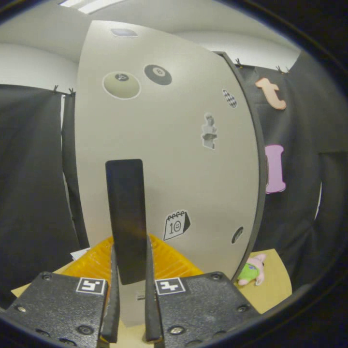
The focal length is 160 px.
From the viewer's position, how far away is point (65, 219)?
910 mm

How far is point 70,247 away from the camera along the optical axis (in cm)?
89.6

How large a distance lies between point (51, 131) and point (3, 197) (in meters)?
0.65

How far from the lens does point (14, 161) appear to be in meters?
0.59

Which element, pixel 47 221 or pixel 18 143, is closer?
pixel 18 143

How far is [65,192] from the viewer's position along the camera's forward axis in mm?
954

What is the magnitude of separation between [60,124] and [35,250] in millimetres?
1114

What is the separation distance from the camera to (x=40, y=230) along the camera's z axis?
28.04 inches

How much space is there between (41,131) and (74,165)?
38.9cm

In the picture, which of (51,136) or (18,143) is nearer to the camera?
(18,143)

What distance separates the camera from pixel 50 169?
0.85 meters

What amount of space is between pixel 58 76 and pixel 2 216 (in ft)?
5.72

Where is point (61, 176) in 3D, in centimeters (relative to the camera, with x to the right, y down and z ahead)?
(-79.3, 1.1, 92.5)

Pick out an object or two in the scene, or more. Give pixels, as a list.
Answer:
- wooden table (272, 285)
- shoe cabinet door (165, 144)

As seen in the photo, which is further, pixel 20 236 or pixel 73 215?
pixel 73 215

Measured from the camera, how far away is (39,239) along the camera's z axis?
68.6 cm

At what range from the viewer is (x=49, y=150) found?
0.85 meters

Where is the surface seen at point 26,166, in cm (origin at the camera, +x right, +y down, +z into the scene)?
(-91.3, -6.6, 68.0)
